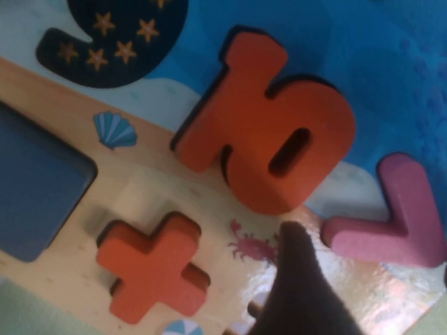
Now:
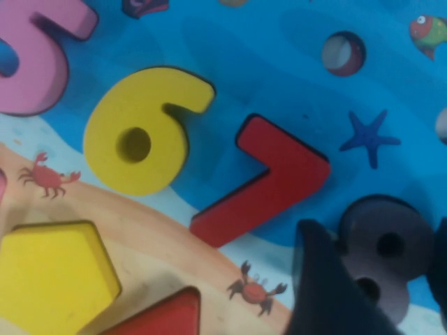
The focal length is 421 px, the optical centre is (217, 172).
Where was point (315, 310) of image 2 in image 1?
on the gripper
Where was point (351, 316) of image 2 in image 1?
on the gripper
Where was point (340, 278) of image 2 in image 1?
on the gripper
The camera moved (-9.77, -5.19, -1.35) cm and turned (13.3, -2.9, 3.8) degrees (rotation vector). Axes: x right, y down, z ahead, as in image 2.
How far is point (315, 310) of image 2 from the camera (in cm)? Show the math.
Same point in image 1: it moves with the camera, so can't triangulate
Estimated depth ≈ 7.1 cm
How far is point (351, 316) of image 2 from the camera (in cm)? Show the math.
Same point in image 1: it moves with the camera, so can't triangulate
Estimated depth ≈ 6.9 cm
